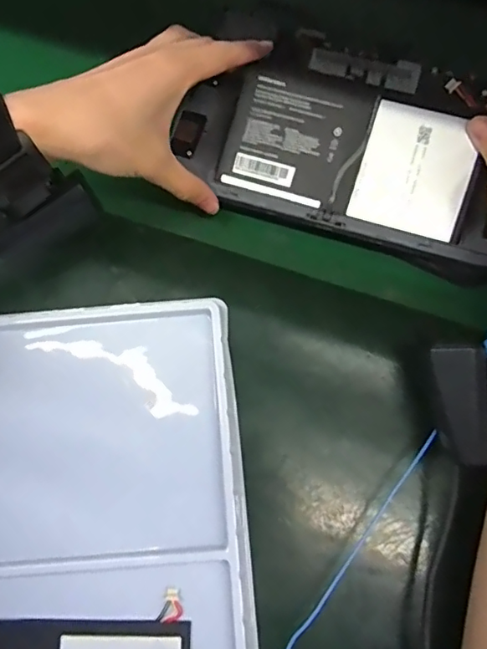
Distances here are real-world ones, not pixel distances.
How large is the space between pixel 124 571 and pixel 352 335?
0.687 feet

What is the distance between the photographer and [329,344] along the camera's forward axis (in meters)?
0.352

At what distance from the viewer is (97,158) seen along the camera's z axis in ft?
0.975

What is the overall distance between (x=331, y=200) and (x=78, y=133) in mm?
173

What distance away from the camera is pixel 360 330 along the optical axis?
1.153 feet

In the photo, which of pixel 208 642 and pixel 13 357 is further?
pixel 13 357

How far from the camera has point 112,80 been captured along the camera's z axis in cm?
28.8

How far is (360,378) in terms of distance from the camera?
1.126ft

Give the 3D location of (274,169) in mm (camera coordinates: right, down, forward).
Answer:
(22, -110, 362)

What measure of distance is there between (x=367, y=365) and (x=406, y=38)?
320 millimetres

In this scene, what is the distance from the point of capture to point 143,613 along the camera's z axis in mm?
312

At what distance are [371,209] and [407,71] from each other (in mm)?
124

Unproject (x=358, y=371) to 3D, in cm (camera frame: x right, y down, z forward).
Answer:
(7.6, 3.1, 34.4)

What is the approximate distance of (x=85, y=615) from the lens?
31.4cm

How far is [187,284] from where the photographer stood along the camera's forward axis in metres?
0.362

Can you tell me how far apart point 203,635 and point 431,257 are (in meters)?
0.279

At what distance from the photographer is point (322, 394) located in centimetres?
34.6

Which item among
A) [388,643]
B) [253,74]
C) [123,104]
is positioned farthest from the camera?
[253,74]

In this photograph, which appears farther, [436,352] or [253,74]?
[253,74]

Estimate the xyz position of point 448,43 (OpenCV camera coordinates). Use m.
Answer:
(0.185, -0.252, 0.459)

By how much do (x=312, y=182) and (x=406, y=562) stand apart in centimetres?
25.9

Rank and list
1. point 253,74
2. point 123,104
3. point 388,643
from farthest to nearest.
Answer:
point 253,74, point 388,643, point 123,104

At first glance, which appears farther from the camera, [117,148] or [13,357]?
[13,357]
